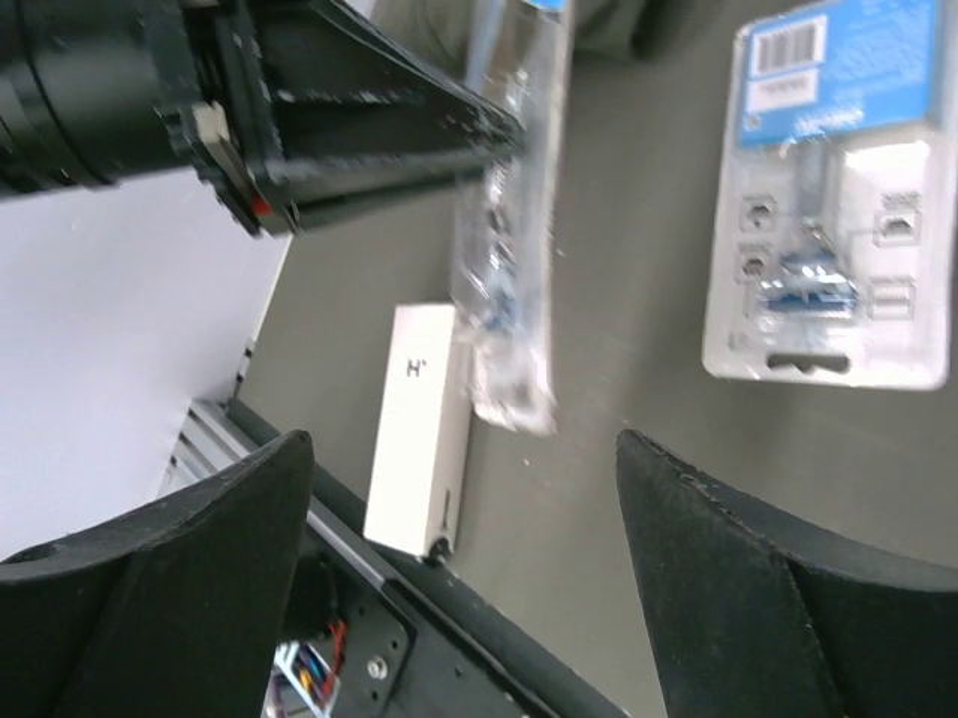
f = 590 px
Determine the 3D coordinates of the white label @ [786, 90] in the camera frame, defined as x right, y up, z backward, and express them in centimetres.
(15.5, 13.8, -29.2)
